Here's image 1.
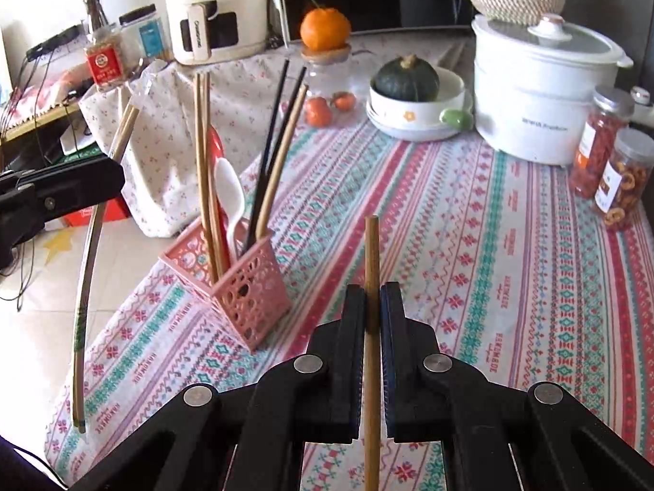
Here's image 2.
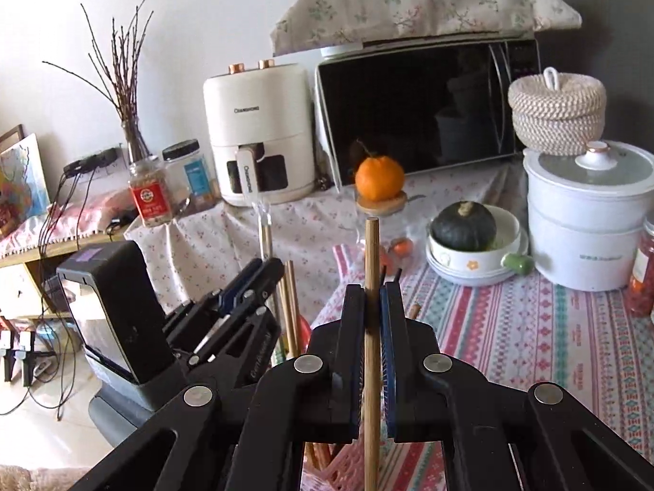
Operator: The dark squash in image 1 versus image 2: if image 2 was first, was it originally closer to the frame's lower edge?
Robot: yes
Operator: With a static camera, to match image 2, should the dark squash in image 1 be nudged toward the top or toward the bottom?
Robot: toward the bottom
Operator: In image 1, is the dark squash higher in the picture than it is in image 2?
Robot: yes
